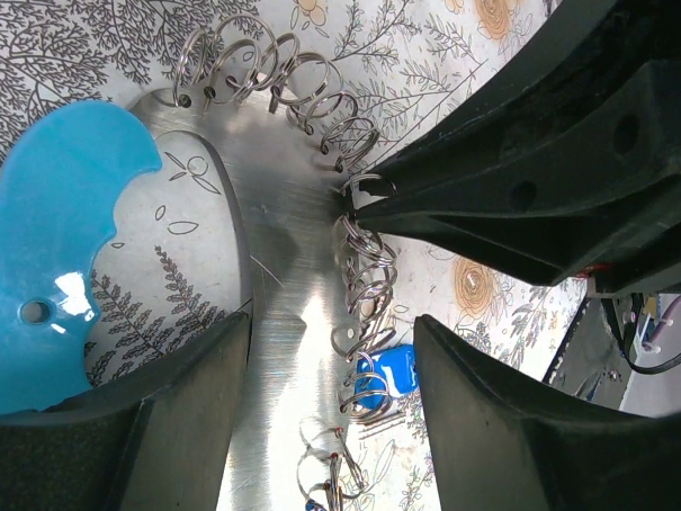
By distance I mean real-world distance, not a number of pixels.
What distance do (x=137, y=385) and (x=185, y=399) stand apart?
0.010 metres

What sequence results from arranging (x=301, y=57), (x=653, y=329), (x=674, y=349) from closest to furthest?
1. (x=301, y=57)
2. (x=653, y=329)
3. (x=674, y=349)

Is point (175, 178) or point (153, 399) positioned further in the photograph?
point (175, 178)

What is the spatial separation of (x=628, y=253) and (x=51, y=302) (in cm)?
15.5

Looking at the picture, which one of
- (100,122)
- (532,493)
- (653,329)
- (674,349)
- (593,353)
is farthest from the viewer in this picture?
(674,349)

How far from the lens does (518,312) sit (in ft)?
0.918

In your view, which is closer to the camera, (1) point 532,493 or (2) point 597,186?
(1) point 532,493

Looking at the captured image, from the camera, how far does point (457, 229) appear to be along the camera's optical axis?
15.4 centimetres

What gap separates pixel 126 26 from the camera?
128mm

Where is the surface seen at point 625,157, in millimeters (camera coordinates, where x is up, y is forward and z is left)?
(19, 85, -56)

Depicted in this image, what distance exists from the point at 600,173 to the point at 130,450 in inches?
4.02

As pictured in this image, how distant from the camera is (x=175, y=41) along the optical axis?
0.452ft

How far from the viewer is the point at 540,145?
0.112m

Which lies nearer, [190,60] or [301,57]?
[190,60]

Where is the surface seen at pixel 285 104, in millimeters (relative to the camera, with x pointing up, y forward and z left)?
(57, 165, 21)

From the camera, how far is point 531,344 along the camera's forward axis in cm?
29.1

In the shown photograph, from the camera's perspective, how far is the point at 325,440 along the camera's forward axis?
17.1 cm

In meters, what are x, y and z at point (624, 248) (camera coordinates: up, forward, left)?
(0.002, 0.119, -0.078)

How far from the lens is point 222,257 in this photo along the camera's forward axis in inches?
5.75

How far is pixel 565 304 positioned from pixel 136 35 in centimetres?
32.1

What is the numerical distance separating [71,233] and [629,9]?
0.461 feet

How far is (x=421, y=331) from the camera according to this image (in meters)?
0.140

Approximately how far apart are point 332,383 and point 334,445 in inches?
0.99
